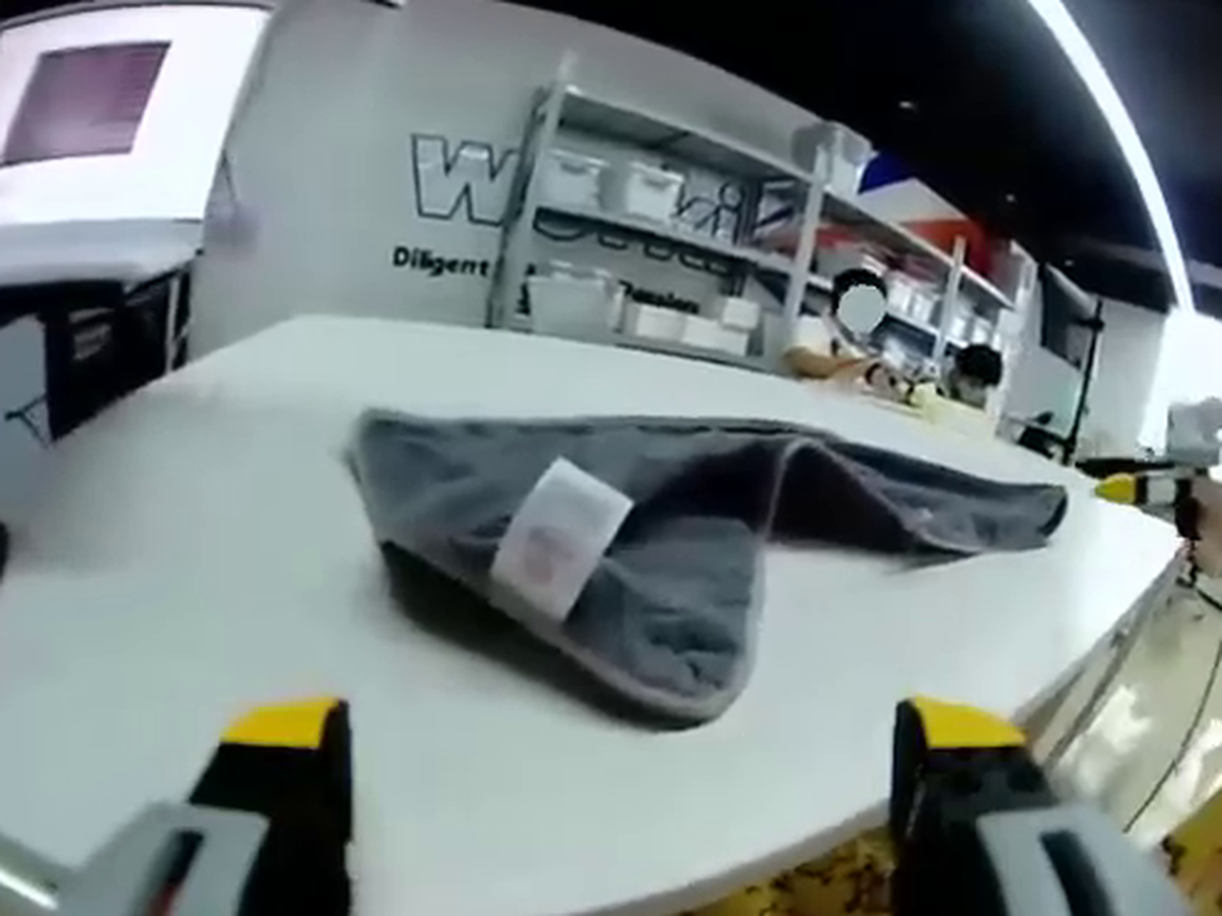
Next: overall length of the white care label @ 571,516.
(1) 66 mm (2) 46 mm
2
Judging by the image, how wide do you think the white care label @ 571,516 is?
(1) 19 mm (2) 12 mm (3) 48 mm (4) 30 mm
4
